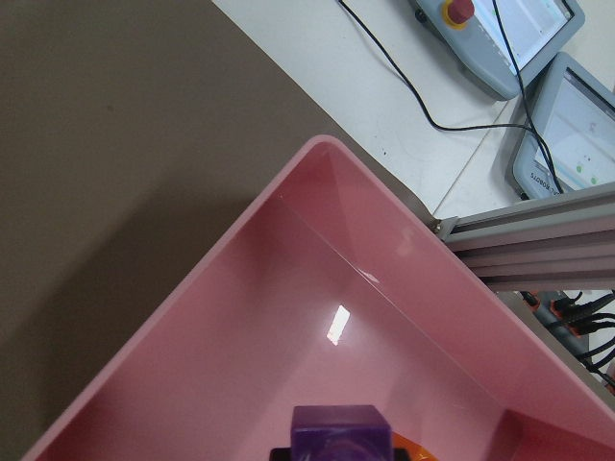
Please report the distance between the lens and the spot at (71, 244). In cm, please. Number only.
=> 27.8
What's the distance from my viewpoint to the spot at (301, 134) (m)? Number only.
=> 0.347
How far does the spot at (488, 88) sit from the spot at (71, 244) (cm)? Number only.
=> 50.0
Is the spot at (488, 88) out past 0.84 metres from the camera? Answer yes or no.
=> No
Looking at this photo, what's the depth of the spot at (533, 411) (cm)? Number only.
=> 35.4
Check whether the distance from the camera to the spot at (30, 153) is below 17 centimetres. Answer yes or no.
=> No
